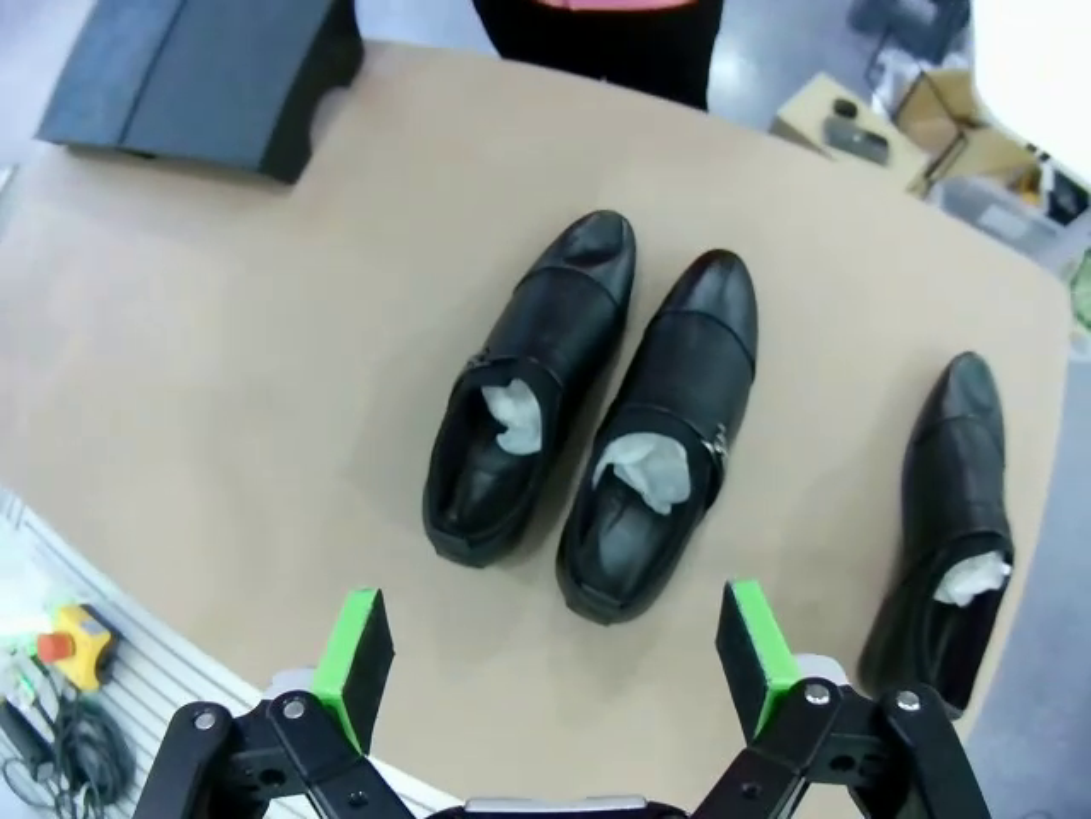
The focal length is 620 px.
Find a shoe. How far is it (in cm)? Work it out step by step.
Location: (520, 391)
Edges: (474, 356), (577, 409)
Size in pixels = √((577 − 474)² + (409 − 356)²) = 116 px
Actual size ≈ 7.3 cm
Depth = focal length × actual size ÷ size in pixels = 620 × 7.3 ÷ 116 = 39.0 cm
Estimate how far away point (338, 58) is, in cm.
49.4
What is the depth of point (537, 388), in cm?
36.2
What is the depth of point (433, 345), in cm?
47.3
